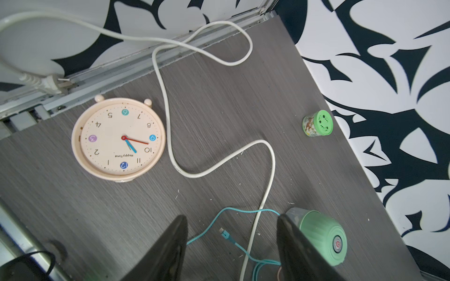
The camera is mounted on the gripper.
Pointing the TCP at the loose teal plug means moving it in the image down.
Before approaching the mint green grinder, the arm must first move seven inches to the right and eight inches down.
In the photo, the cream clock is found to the left of the gripper.
